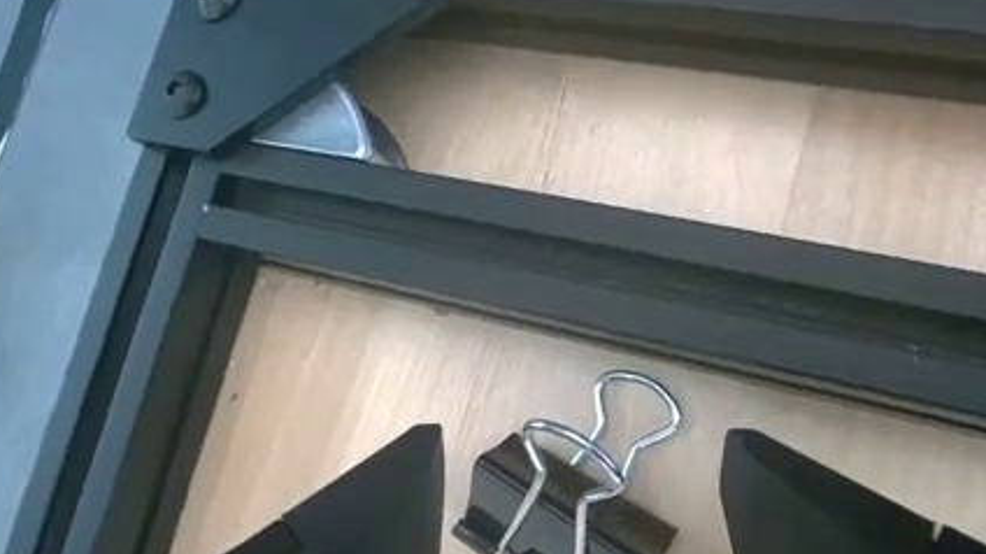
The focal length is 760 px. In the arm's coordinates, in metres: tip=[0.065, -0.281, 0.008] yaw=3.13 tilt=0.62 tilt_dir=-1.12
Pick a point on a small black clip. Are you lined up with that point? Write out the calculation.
Small black clip: pixel (582, 548)
Going straight down, the gripper lands at: (615, 476)
Offset right in the picture: about -0.005 m
Offset up in the picture: about -0.011 m
Picture right, in the arm's axes = (cos(yaw), sin(yaw)) = (cos(3.13), sin(3.13)) = (-1.000, 0.012)
Picture up, in the arm's axes = (-sin(yaw), cos(yaw)) = (-0.012, -1.000)
Move = offset right * picture right + offset up * picture up = -0.005 * (-1.000, 0.012) + (-0.011) * (-0.012, -1.000) = (0.005, 0.011) m
New position = tip + move = (0.065, -0.281) + (0.005, 0.011) = (0.070, -0.270) m
Distance to move = sqrt(0.005^2 + 0.011^2) = 0.012 m
Lined up (within 0.02 m)? 0.012 < 0.02, so yes
